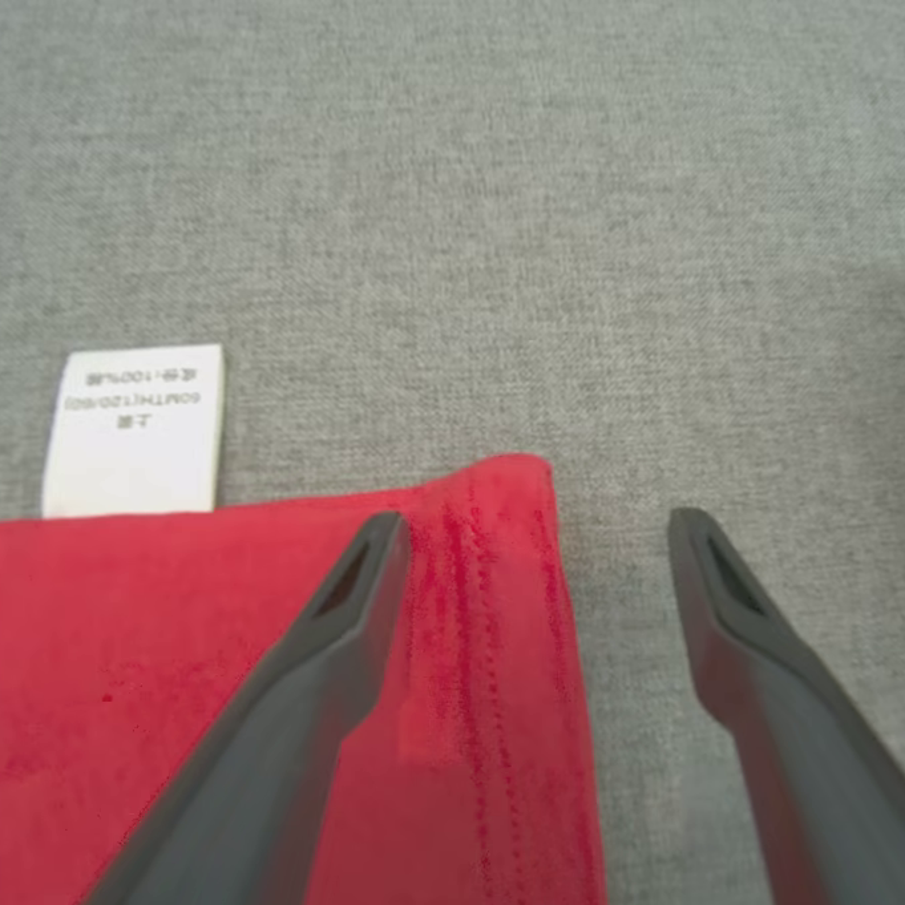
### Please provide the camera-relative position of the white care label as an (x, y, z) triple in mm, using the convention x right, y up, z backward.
(-65, 8, -113)

